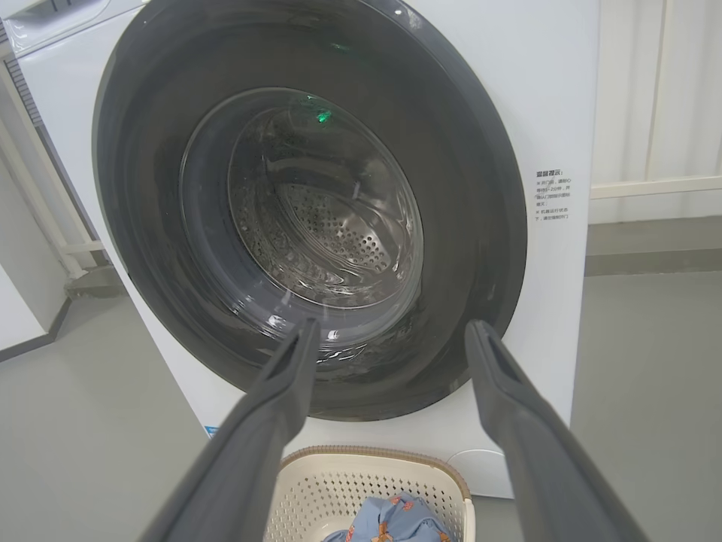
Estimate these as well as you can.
[request] Is it more than 0.3 meters from the camera to point (549, 283)? Return a boolean.
[reply] True
[request] what depth is point (625, 172) at
[reply] 0.981 meters.
[request] In three-dimensional space, how far apart are point (625, 172) and point (549, 283)?
[reply] 0.880 meters.
[request] How much more remote from the camera is point (648, 237) than point (705, 366)?
[reply] 0.338 meters.
